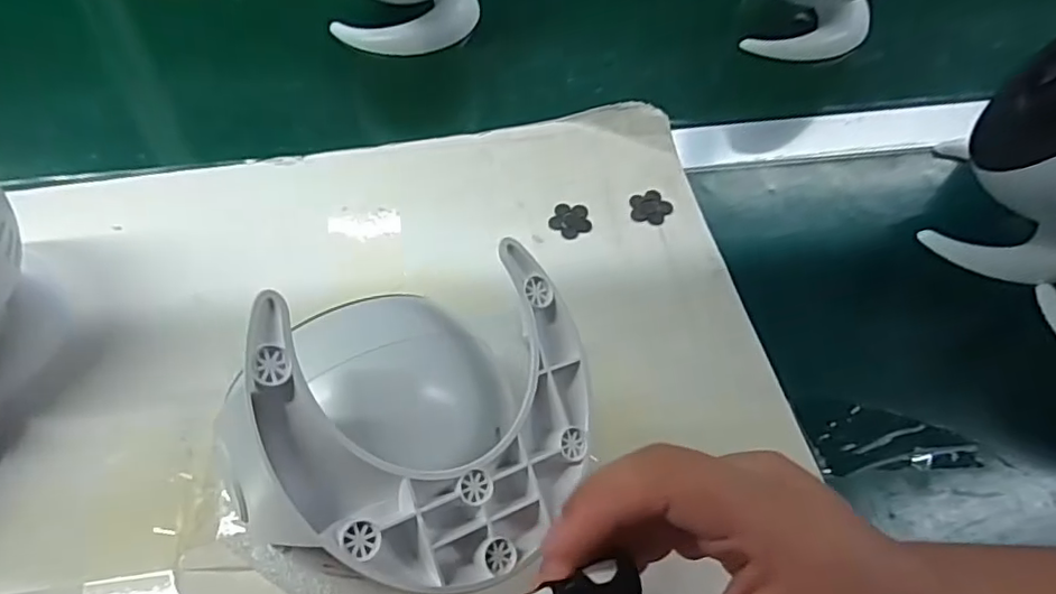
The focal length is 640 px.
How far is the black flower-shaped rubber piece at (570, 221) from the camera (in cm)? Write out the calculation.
Edges: (547, 223), (592, 223)
Actual size ≈ 2.8 cm
Apparent size = 592 - 547 = 45 px
Distance from the camera = focal length * actual size / apparent size = 640 * 2.8 / 45 = 39.8 cm
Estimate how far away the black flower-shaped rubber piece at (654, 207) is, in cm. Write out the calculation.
Edges: (630, 207), (673, 207)
Actual size ≈ 2.7 cm
Apparent size = 673 - 630 = 43 px
Distance from the camera = focal length * actual size / apparent size = 640 * 2.7 / 43 = 40.2 cm
